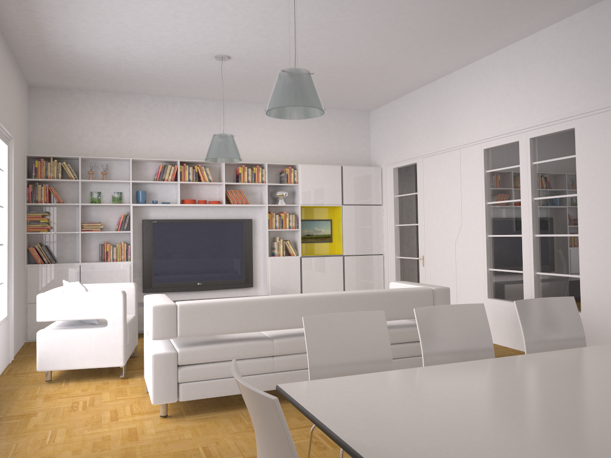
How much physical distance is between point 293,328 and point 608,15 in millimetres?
4093

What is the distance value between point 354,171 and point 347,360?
623 centimetres

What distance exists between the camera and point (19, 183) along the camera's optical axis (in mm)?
6572

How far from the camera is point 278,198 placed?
8.38m

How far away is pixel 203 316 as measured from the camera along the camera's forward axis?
3999mm

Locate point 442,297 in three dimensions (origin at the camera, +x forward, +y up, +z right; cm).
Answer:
(476, -72, 123)

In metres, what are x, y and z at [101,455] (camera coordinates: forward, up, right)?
(3.27, -1.47, -1.26)

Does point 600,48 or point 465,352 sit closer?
point 465,352

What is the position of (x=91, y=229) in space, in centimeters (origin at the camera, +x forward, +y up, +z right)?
(735, -17, -297)

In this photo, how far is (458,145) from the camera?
694 cm

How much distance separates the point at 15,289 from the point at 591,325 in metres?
6.28

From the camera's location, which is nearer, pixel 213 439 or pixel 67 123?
pixel 213 439

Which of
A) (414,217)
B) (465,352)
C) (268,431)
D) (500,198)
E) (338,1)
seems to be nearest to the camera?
(268,431)

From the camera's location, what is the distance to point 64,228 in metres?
7.43

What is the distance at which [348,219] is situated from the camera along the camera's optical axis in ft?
28.5

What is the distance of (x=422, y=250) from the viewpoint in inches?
306

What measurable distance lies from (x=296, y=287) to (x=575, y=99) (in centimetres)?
474

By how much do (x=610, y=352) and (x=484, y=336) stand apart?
63 cm

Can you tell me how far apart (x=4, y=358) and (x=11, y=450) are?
2.47m

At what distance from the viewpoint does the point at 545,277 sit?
18.7ft

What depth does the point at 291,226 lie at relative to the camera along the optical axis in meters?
8.37

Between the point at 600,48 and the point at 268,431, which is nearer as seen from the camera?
the point at 268,431

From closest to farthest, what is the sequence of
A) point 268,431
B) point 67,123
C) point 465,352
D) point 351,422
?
point 268,431
point 351,422
point 465,352
point 67,123
